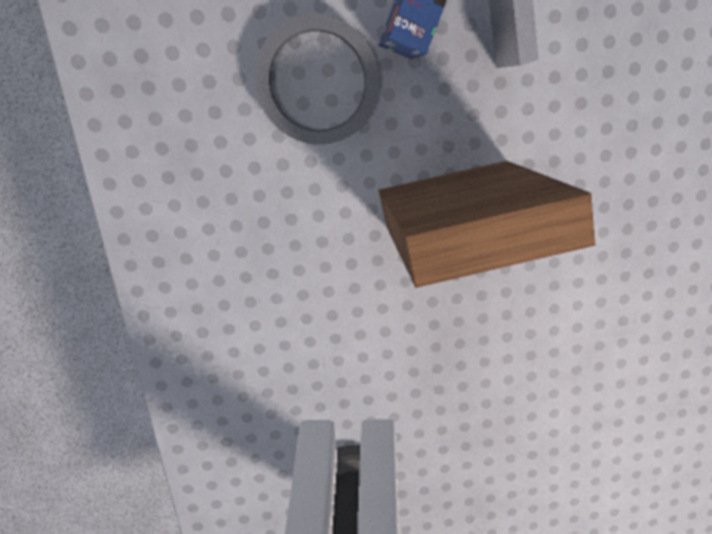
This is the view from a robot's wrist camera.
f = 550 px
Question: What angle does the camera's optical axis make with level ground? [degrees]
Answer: 72°

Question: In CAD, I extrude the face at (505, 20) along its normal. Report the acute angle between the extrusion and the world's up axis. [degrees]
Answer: 90°

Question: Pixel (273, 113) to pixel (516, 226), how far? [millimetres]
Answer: 215 millimeters

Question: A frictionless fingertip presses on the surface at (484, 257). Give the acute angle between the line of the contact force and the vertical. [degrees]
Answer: 0°

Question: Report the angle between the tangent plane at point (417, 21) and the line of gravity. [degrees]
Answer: 90°

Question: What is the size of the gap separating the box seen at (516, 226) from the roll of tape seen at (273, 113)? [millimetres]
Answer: 54 millimeters

